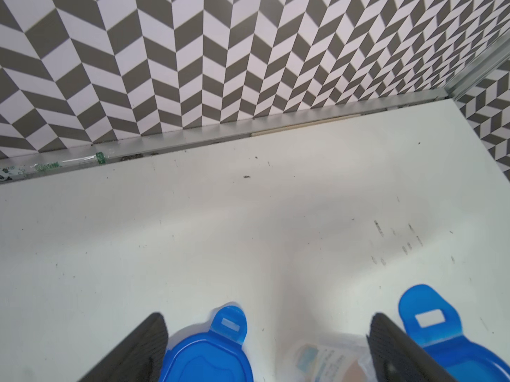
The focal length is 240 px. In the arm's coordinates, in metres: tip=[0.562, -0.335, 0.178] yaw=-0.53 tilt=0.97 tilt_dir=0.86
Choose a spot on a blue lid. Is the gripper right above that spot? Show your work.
Blue lid: pixel (209, 357)
Where the gripper would land: (216, 318)
Offset right in the image: about -0.005 m
Offset up in the image: about -0.029 m
Image right, in the arm's axes = (cos(yaw), sin(yaw)) = (cos(-0.53), sin(-0.53)) = (0.863, -0.506)
Image up, in the arm's axes = (-sin(yaw), cos(yaw)) = (0.506, 0.863)
Move = offset right * image right + offset up * image up = -0.005 * (0.863, -0.506) + (-0.029) * (0.506, 0.863) = (-0.019, -0.022) m
Goal = tip + move = (0.562, -0.335) + (-0.019, -0.022) = (0.543, -0.357) m
Distance to move = sqrt((-0.019)^2 + (-0.022)^2) = 0.029 m
Lined up (within 0.02 m)? 0.029 >= 0.02, so no
